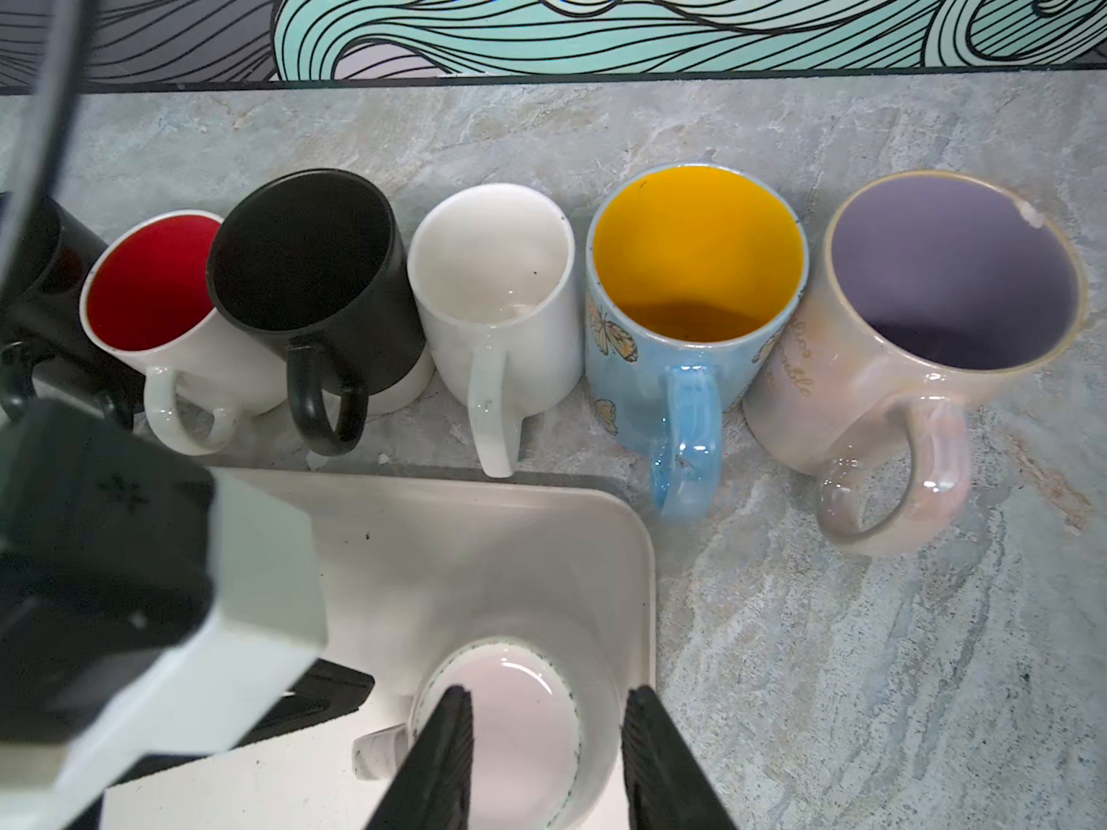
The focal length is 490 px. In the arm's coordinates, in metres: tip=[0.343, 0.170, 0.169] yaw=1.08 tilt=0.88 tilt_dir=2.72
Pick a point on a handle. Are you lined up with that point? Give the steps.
Handle: at (931, 415)
Going straight down, the gripper lands at: (554, 695)
Gap right in the picture ≈ 0.133 m
Gap up in the picture ≈ 0.081 m
Picture right, in the arm's axes = (cos(yaw), sin(yaw)) = (cos(1.08), sin(1.08)) = (0.471, 0.882)
Picture up, in the arm's axes = (-sin(yaw), cos(yaw)) = (-0.882, 0.471)
Move = gap right × picture right + gap up × picture up = 0.133 × (0.471, 0.882) + 0.081 × (-0.882, 0.471) = (-0.009, 0.155) m
Target = tip + move = (0.343, 0.170) + (-0.009, 0.155) = (0.334, 0.325) m
Distance to move = √((-0.009)² + 0.155²) = 0.155 m
Lined up (within 0.02 m)? 0.155 ≥ 0.02, so no
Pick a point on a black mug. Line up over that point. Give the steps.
Black mug: at (308, 263)
Going straight down, the gripper lands at: (554, 695)
Gap right in the picture ≈ -0.135 m
Gap up in the picture ≈ 0.198 m
Picture right, in the arm's axes = (cos(yaw), sin(yaw)) = (cos(1.08), sin(1.08)) = (0.471, 0.882)
Picture up, in the arm's axes = (-sin(yaw), cos(yaw)) = (-0.882, 0.471)
Move = gap right × picture right + gap up × picture up = -0.135 × (0.471, 0.882) + 0.198 × (-0.882, 0.471) = (-0.238, -0.026) m
Target = tip + move = (0.343, 0.170) + (-0.238, -0.026) = (0.105, 0.144) m
Distance to move = √((-0.238)² + (-0.026)²) = 0.239 m
Already lined up (within 0.02 m)? 0.239 ≥ 0.02, so no
